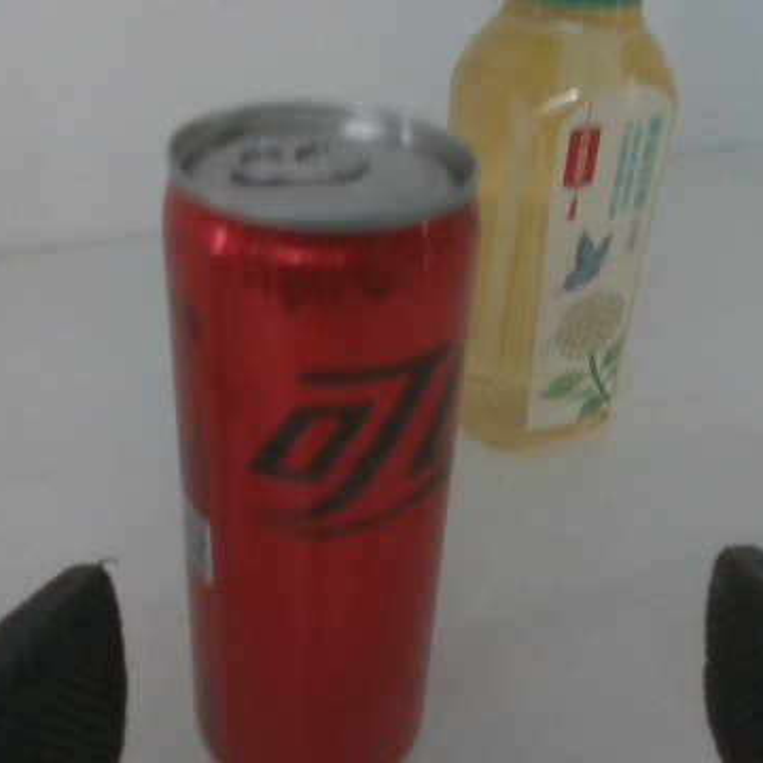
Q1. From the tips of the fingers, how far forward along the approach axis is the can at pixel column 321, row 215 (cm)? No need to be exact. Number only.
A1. 5

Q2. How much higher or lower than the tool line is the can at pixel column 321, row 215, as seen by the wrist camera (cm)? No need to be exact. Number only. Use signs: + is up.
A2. 4

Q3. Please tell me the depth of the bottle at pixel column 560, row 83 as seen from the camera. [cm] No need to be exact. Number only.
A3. 28

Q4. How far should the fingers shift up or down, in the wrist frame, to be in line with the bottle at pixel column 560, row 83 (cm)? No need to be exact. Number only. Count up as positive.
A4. 5

